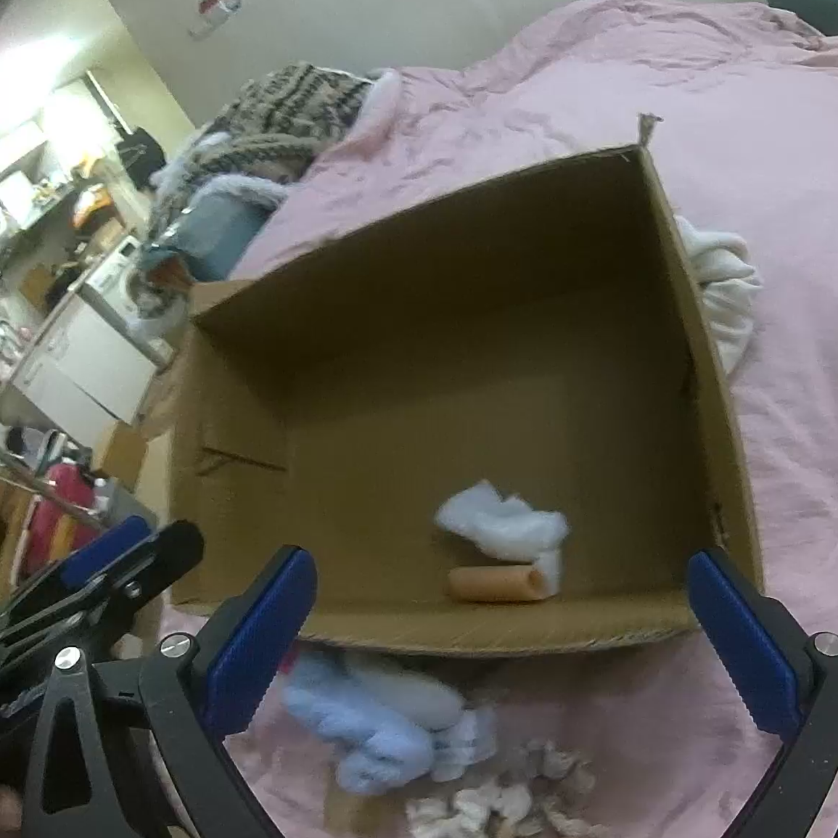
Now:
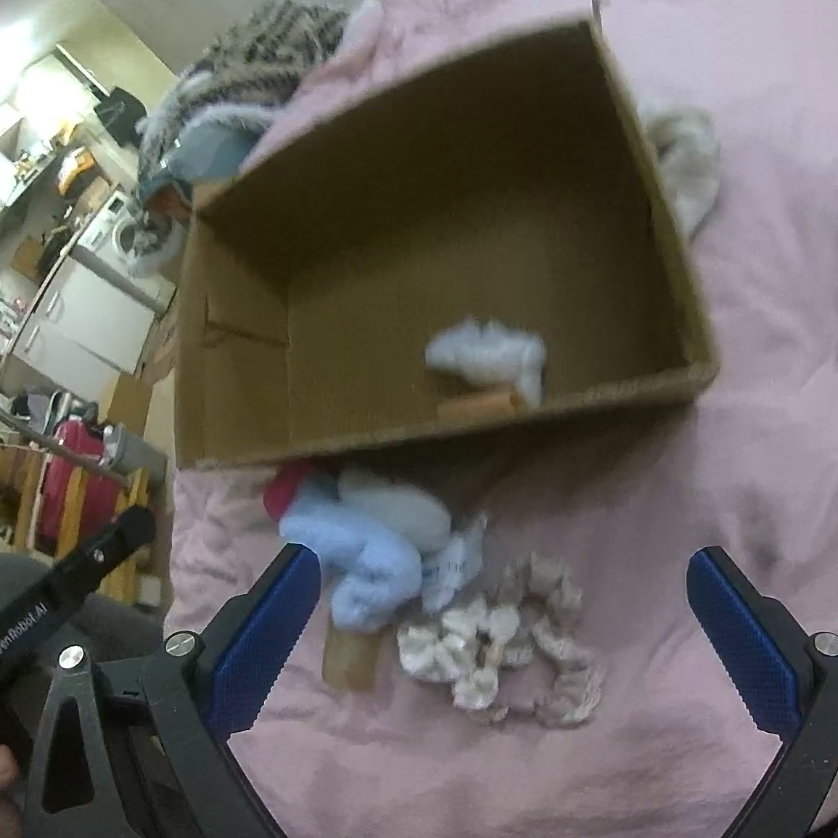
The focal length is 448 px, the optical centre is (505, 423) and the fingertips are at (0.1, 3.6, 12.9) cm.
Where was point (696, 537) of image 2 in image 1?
[711, 731]
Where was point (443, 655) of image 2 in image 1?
[455, 831]
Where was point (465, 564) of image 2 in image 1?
[476, 741]
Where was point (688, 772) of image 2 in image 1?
out of view
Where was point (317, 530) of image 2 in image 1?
[322, 709]
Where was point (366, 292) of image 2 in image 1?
[373, 427]
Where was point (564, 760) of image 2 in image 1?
out of view
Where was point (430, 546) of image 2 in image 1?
[441, 725]
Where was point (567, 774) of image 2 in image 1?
out of view
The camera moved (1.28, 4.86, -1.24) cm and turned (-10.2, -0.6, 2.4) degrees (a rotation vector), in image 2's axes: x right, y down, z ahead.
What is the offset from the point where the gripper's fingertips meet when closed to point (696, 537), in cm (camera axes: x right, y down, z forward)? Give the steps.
In image 1: (711, 731)
Lens distortion: too large to triangulate
Estimated depth ≈ 17.1 cm
Right of the camera ≈ 8.0 cm
Down from the camera ≈ 4.8 cm
Offset = (right, down, depth) − fingertips = (8.0, 4.8, 17.1) − (0.1, 3.6, 12.9) = (7.9, 1.2, 4.2) cm
Is that point where the fingertips would close? no
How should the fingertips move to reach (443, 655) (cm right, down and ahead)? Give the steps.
In image 1: (455, 831)
Lens distortion: too large to triangulate
Estimated depth ≈ 16.6 cm
Right of the camera ≈ -2.5 cm
Down from the camera ≈ 9.6 cm
Offset = (right, down, depth) − fingertips = (-2.5, 9.6, 16.6) − (0.1, 3.6, 12.9) = (-2.6, 6.0, 3.7) cm
Is that point where the fingertips would close? no
